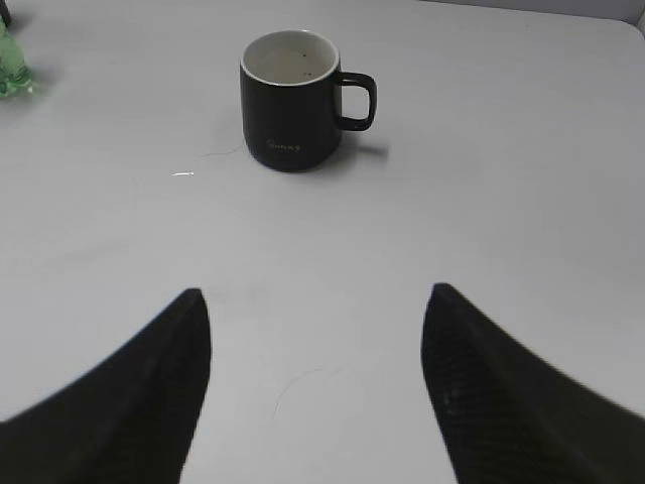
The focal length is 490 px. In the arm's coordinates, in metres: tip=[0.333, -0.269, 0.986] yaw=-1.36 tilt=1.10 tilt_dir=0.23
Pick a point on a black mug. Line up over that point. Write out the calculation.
Black mug: pixel (290, 98)
Spot straight below the gripper: below the picture
Offset right in the picture ~ -0.021 m
Offset up in the picture ~ 0.249 m
Picture right, in the arm's axes = (cos(yaw), sin(yaw)) = (cos(-1.36), sin(-1.36)) = (0.209, -0.978)
Picture up, in the arm's axes = (-sin(yaw), cos(yaw)) = (0.978, 0.209)
Move = offset right * picture right + offset up * picture up = -0.021 * (0.209, -0.978) + 0.249 * (0.978, 0.209) = (0.239, 0.073) m
Target = tip + move = (0.333, -0.269) + (0.239, 0.073) = (0.572, -0.196) m
Distance to move = sqrt(0.239**2 + 0.073**2) = 0.250 m
Lined up to begin with (within 0.02 m)? 0.250 >= 0.02, so no
